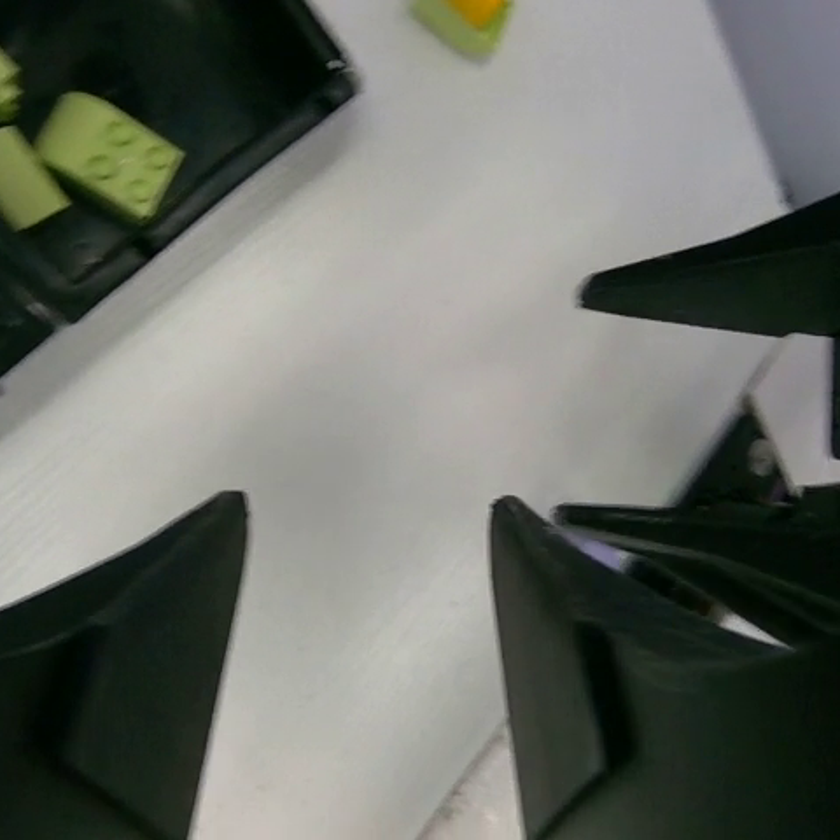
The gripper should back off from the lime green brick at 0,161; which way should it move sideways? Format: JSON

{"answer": "right"}

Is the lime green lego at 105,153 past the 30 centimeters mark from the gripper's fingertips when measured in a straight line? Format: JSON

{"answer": false}

